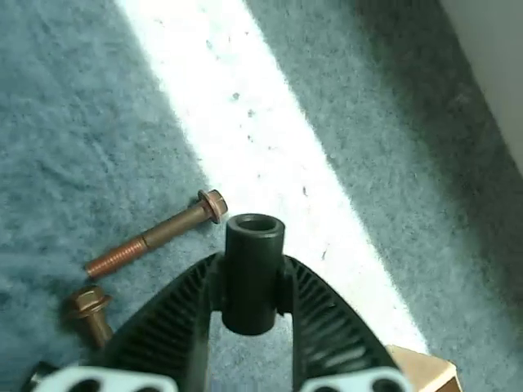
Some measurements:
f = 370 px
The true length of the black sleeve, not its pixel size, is 40 mm.
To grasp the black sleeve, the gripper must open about 18 mm.
